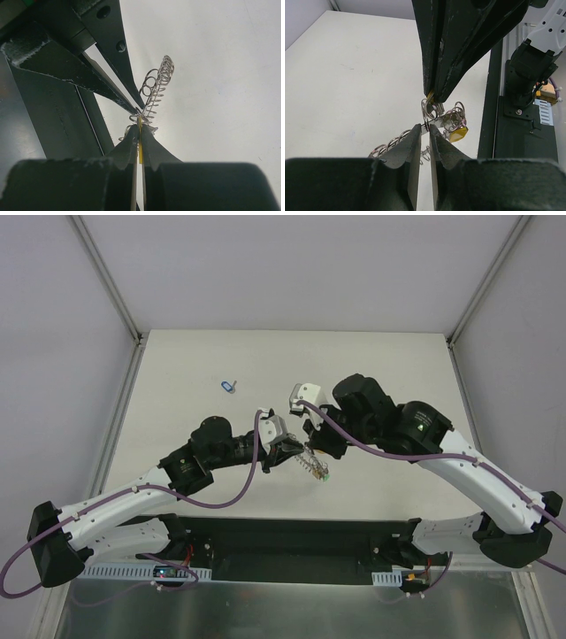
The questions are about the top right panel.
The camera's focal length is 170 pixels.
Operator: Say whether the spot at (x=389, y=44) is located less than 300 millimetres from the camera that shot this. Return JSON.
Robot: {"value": false}
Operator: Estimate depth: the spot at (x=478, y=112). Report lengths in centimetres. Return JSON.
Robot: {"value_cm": 44.5}
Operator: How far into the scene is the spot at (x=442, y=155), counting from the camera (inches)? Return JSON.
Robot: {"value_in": 3.2}
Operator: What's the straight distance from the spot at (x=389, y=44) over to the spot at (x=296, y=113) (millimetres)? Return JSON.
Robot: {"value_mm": 358}
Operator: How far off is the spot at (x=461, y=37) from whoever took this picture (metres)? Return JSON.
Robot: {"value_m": 0.081}
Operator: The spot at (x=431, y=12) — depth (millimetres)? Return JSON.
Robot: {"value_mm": 81}
